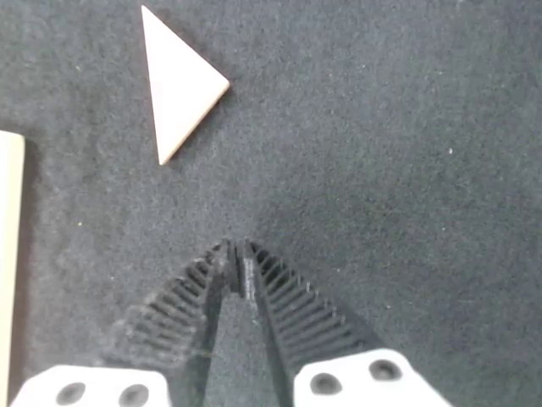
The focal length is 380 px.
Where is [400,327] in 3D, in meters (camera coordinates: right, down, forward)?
(0.050, 0.049, 0.144)

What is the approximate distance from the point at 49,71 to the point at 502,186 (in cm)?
16.0

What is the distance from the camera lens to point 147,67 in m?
0.13

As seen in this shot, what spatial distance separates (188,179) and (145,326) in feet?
0.19

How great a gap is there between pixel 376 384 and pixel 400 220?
7.5cm

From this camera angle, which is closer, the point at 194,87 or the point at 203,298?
the point at 203,298

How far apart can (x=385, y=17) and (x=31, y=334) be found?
0.545ft

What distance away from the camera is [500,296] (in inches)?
5.66

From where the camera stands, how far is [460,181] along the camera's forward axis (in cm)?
13.7

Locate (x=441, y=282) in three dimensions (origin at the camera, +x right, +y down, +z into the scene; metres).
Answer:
(0.065, 0.031, 0.142)

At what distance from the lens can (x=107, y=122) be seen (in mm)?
130

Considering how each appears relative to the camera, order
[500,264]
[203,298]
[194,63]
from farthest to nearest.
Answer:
1. [500,264]
2. [194,63]
3. [203,298]

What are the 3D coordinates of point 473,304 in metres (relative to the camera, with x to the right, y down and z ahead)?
(0.077, 0.040, 0.144)

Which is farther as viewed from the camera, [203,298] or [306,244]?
[306,244]

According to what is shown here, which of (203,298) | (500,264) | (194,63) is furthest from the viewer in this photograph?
(500,264)

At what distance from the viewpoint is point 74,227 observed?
0.442 feet

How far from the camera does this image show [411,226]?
5.46 inches

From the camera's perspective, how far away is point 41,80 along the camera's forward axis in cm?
12.7

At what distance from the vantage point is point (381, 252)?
0.458 feet

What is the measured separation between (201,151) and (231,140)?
0.01 metres

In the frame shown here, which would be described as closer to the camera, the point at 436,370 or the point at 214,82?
the point at 214,82

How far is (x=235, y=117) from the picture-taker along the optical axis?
131 millimetres

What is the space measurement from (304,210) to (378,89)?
0.158ft
